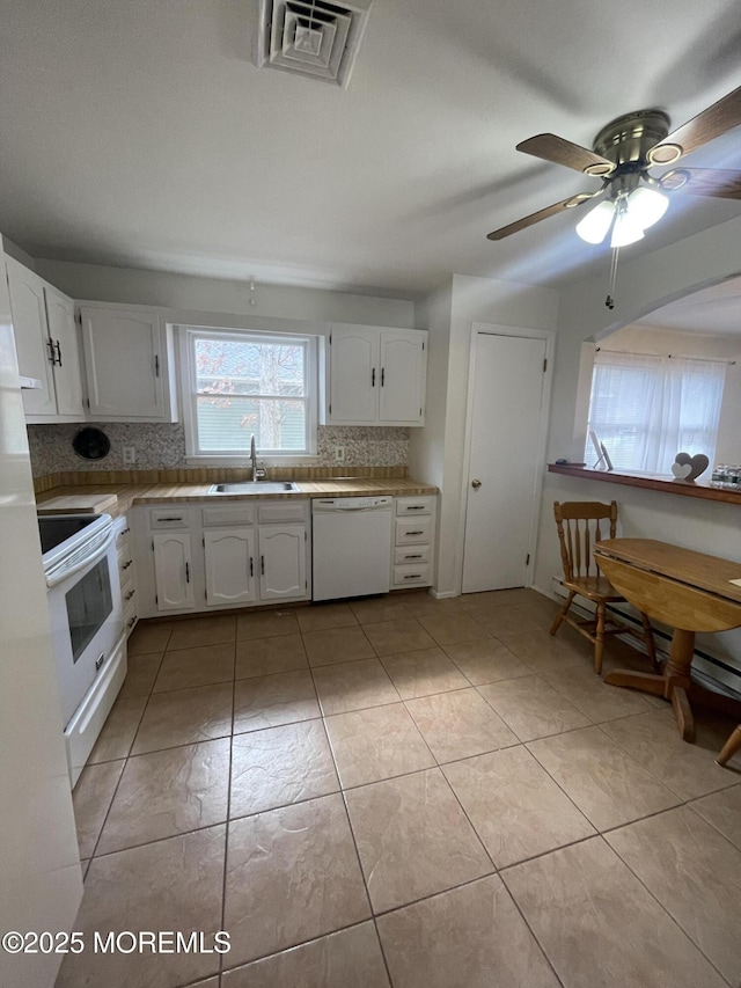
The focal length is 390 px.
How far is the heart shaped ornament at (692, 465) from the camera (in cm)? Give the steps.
Endpoints: (671, 467), (708, 467)
Real size ≈ 20.9 cm
Size in pixels = 708 − 671 = 37 px
Depth = focal length × real size ÷ size in pixels = 390 × 20.9 ÷ 37 = 220.3 cm
